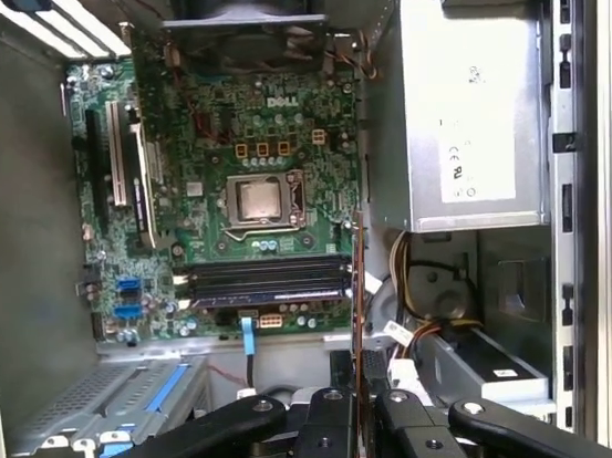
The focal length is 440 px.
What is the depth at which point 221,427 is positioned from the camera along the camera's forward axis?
10.0 centimetres

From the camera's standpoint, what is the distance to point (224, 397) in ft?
1.345

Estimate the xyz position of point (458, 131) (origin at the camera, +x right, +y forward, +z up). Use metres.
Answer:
(0.085, 0.244, 0.055)

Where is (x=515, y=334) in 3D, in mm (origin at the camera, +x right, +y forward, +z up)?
(149, 303, -75)

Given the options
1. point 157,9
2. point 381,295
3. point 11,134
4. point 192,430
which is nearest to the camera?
point 192,430

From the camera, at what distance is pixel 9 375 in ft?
0.913

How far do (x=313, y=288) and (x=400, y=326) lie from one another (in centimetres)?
8.1

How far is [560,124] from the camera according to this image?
235mm

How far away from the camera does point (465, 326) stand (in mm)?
362

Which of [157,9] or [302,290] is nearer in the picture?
[157,9]

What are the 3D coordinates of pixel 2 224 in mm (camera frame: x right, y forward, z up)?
(-198, 290, 3)

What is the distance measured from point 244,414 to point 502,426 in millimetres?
62

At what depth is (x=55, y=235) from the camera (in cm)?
35.0

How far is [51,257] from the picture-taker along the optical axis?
340mm

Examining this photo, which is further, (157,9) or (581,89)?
(157,9)

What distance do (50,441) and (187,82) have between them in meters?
0.285

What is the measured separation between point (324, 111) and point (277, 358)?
0.231 m

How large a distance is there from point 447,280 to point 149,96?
29.5cm

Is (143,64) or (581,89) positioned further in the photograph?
(143,64)

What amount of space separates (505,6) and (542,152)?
83mm

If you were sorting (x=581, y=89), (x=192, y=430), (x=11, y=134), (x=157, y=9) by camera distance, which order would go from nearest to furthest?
(x=192, y=430) < (x=581, y=89) < (x=157, y=9) < (x=11, y=134)

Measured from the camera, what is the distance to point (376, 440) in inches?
4.43

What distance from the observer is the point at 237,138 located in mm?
385
